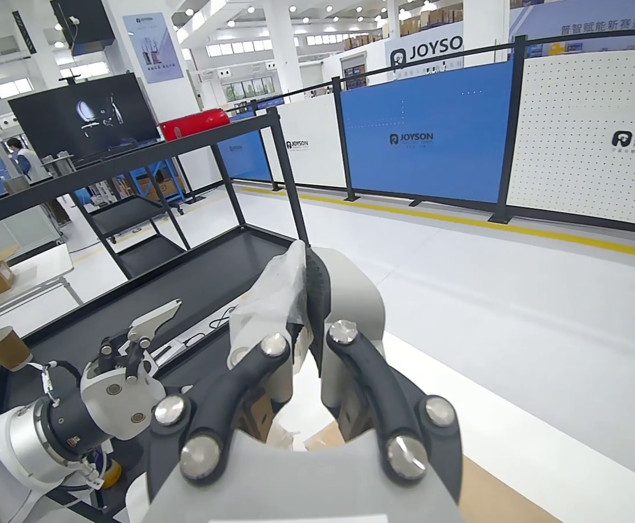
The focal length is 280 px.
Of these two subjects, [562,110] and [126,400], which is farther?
[562,110]

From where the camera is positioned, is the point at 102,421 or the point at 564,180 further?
the point at 564,180

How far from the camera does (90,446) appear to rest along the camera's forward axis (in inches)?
9.66

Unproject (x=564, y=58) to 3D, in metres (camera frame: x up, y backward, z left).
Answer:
(1.144, -1.432, -1.398)

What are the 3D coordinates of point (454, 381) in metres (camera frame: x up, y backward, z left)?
(-0.228, -0.526, -0.252)

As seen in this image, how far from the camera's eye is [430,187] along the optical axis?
235.2cm

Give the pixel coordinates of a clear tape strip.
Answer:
[271,290]

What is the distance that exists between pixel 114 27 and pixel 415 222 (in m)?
3.33

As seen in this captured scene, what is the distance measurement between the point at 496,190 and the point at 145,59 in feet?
11.05

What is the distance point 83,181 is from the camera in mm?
426

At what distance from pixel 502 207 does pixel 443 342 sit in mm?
1340

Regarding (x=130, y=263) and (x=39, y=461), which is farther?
(x=130, y=263)

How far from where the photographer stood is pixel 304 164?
315.3 centimetres

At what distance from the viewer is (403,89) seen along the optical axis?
209.7 cm

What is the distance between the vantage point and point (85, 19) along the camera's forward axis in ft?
7.17

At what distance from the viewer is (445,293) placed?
156.1cm

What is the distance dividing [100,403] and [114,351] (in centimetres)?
4.5

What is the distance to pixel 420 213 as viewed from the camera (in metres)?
2.44
